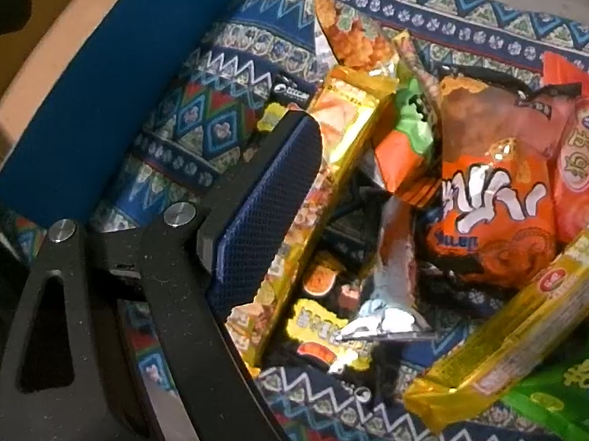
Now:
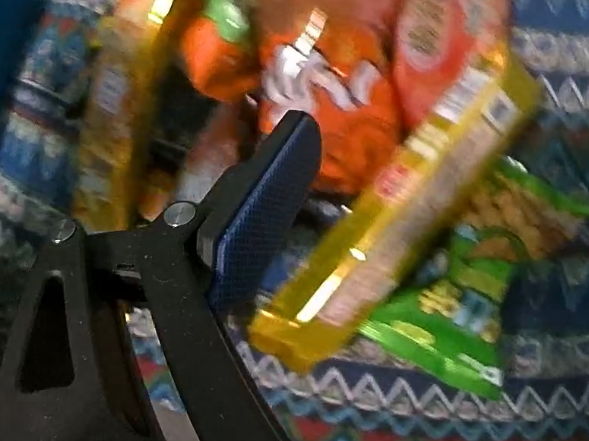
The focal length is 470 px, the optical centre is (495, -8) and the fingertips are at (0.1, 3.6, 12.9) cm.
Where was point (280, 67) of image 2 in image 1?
[471, 183]
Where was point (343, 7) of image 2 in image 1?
[521, 135]
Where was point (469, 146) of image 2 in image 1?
out of view
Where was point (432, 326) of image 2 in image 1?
[568, 397]
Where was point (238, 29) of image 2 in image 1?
[425, 143]
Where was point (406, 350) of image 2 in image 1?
[538, 416]
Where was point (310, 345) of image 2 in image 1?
[452, 410]
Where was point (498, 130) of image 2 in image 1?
out of view
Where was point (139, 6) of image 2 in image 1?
[336, 112]
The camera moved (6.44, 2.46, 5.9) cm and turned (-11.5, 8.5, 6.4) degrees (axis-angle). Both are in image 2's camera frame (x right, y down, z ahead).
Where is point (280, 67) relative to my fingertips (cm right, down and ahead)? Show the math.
Same point in image 1: (471, 183)
Lens distortion: too large to triangulate
Estimated depth: about 22.2 cm
Right of the camera: about -11.1 cm
Down from the camera: about 3.8 cm
Offset = (right, down, depth) - fingertips = (-11.1, 3.8, 22.2) - (0.1, 3.6, 12.9) = (-11.2, 0.2, 9.3) cm
Between the fingers? no
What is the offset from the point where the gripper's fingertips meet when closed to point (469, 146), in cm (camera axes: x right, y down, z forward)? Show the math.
Same point in image 1: out of view, so can't triangulate
Estimated depth: about 23.6 cm
Right of the camera: about -1.4 cm
Down from the camera: about 8.1 cm
Offset = (right, down, depth) - fingertips = (-1.4, 8.1, 23.6) - (0.1, 3.6, 12.9) = (-1.5, 4.5, 10.7) cm
Between the fingers? no
